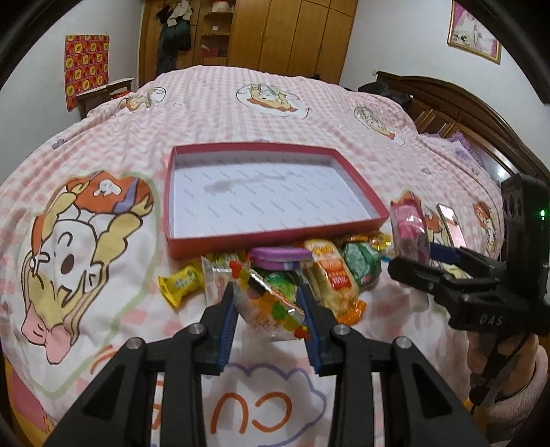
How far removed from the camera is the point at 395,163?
502 millimetres

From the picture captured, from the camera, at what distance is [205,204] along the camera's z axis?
245mm

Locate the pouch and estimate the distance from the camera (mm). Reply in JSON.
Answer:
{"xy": [409, 222], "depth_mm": 145}

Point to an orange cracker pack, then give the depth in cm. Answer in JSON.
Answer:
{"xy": [333, 278], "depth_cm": 18.4}

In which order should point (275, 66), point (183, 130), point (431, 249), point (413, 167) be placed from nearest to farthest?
1. point (431, 249)
2. point (183, 130)
3. point (413, 167)
4. point (275, 66)

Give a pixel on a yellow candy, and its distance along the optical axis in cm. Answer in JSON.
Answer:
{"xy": [180, 280], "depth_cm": 16.9}

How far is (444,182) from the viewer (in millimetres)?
527

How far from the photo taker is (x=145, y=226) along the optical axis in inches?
8.29

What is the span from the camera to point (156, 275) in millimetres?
177

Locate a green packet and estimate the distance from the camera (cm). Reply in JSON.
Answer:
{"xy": [360, 265], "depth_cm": 20.7}

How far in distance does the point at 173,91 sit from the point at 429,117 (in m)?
1.717

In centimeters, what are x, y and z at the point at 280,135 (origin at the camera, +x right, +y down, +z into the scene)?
(3.2, -23.3, 45.4)

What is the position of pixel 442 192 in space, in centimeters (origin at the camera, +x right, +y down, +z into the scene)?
(52.3, -12.7, 45.2)

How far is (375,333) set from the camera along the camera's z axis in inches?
6.53

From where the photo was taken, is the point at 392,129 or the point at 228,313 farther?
the point at 392,129

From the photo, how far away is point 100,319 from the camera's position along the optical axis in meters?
0.123

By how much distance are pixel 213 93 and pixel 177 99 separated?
13.5cm

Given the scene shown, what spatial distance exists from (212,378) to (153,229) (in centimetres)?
16.5

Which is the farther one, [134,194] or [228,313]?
[134,194]

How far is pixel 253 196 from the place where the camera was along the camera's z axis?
27.0 cm

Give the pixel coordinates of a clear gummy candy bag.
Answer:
[271, 302]

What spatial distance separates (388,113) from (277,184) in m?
1.168

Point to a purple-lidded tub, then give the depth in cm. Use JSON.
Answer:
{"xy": [278, 256], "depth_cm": 17.7}
